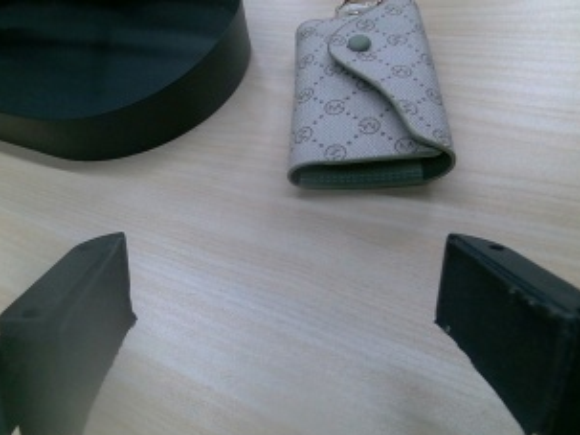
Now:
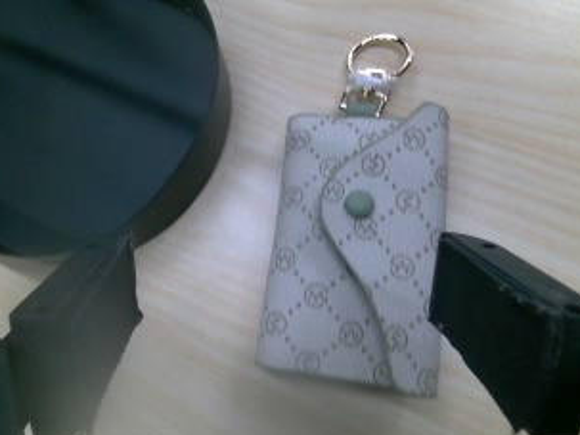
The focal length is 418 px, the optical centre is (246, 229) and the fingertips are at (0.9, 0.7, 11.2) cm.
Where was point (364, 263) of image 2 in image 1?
[370, 70]
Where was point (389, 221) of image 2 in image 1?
[384, 50]
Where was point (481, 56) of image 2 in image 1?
out of view
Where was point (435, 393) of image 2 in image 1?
[453, 153]
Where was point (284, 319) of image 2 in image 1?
[310, 128]
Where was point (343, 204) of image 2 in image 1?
[346, 45]
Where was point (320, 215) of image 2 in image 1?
[330, 54]
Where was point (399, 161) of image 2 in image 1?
[384, 21]
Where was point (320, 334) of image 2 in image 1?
[343, 131]
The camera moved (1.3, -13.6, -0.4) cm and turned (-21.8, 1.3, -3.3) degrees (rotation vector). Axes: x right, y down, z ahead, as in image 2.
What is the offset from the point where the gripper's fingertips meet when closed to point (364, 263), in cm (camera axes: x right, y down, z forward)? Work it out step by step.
Same point in image 1: (370, 70)
Lens distortion: small
Without the rotation = (370, 70) rotated by (21.8, -1.3, 3.3) degrees = (407, -143)
Shift in y = -143 - 263 = -406 px
Pixels from centre = -143 - 229 = -372 px
Depth = (focal length * move down - pixels from centre * move ahead) / shift = (418 * (-13.6) - (-372) * (-0.4)) / (-406) = (-5684.8 - 148.8) / (-406) = -5833.6 / (-406) = 14.4 cm
Right of the camera = (x - centre x) * depth / focal length = (364 - 246) * 14.4 / 418 = 4.1 cm
Down from the camera = (y - centre y) * depth / focal length = (263 - 229) * 14.4 / 418 = 1.2 cm
From the fingertips = (right, down, depth) - fingertips = (4.1, 1.2, 14.4) - (0.9, 0.7, 11.2) = (3.2, 0.5, 3.2) cm
Is that point where the fingertips would close? no
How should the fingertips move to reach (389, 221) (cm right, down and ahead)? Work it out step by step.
Same point in image 1: (384, 50)
Lens distortion: small
Without the rotation = (384, 50) rotated by (21.8, -1.3, 3.3) degrees = (430, -174)
Shift in y = -174 - 221 = -395 px
Pixels from centre = -174 - 229 = -403 px
Depth = (focal length * move down - pixels from centre * move ahead) / shift = (418 * (-13.6) - (-403) * (-0.4)) / (-395) = (-5684.8 - 161.2) / (-395) = -5846 / (-395) = 14.8 cm
Right of the camera = (x - centre x) * depth / focal length = (389 - 246) * 14.8 / 418 = 5.1 cm
Down from the camera = (y - centre y) * depth / focal length = (221 - 229) * 14.8 / 418 = -0.3 cm
From the fingertips = (right, down, depth) - fingertips = (5.1, -0.3, 14.8) - (0.9, 0.7, 11.2) = (4.2, -1.0, 3.6) cm
Is that point where the fingertips would close? no
